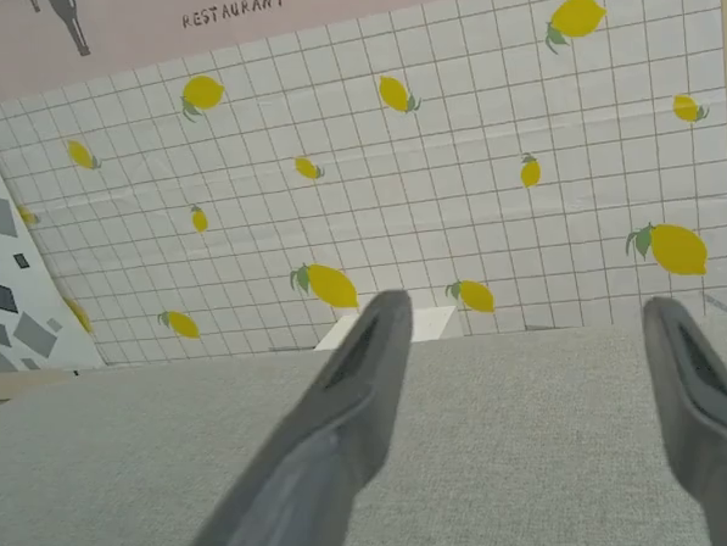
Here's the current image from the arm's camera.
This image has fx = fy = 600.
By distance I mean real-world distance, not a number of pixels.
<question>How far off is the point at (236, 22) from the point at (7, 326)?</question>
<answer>about 870 millimeters</answer>
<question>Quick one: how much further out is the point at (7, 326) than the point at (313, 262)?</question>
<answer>about 356 millimeters</answer>
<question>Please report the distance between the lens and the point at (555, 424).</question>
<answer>about 323 millimeters</answer>
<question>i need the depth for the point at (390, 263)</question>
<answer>about 1014 millimeters</answer>
